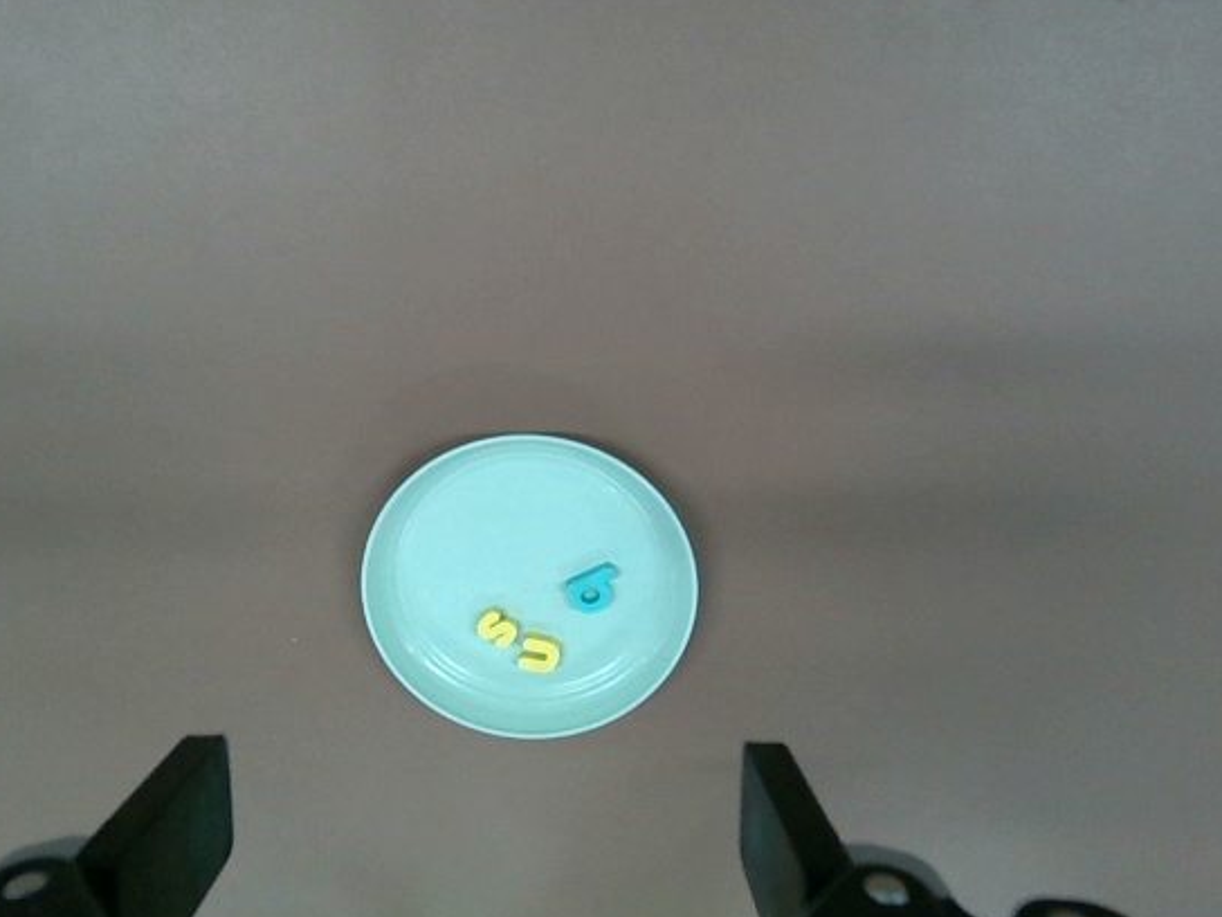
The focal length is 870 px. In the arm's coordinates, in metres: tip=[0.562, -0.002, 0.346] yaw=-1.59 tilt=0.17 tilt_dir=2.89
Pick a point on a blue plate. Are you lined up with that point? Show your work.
Blue plate: pixel (529, 569)
Spot straight below the gripper: (549, 381)
Gap right in the image ≈ -0.014 m
Gap up in the image ≈ -0.116 m
Image right, in the arm's axes = (cos(yaw), sin(yaw)) = (cos(-1.59), sin(-1.59)) = (-0.019, -1.000)
Image up, in the arm's axes = (-sin(yaw), cos(yaw)) = (1.000, -0.019)
Move = gap right * image right + gap up * image up = -0.014 * (-0.019, -1.000) + (-0.116) * (1.000, -0.019) = (-0.116, 0.016) m
Goal = tip + move = (0.562, -0.002) + (-0.116, 0.016) = (0.446, 0.014) m
Distance to move = sqrt((-0.116)^2 + 0.016^2) = 0.117 m
Lined up (within 0.02 m)? 0.117 >= 0.02, so no
